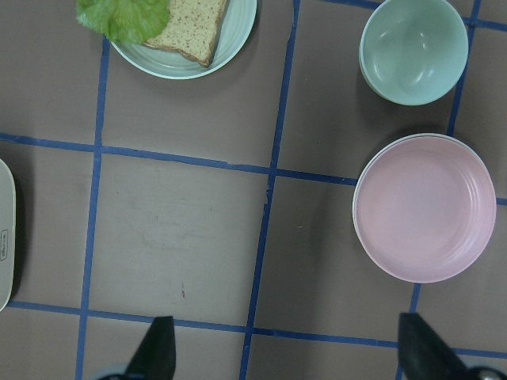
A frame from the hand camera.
If I wanted my jaws lined up with the pale pink plate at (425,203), how far would I slide sideways, in inches?
9.0 inches right
camera to the pale pink plate distance pls
I need it in inches.
20.9 inches
